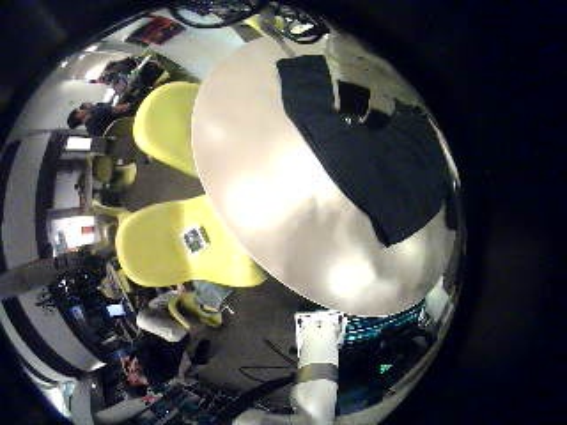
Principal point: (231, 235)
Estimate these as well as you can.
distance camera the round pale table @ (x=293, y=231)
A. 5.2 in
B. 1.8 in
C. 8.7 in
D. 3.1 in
C.
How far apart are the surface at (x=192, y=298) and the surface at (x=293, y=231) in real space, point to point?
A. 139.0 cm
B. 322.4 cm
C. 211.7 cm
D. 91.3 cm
A.
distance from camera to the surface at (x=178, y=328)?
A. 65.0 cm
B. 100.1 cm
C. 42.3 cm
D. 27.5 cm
B.
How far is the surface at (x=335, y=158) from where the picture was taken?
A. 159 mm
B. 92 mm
A.
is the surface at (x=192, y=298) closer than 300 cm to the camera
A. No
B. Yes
B.
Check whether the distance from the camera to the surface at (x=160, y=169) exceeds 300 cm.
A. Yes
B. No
B.
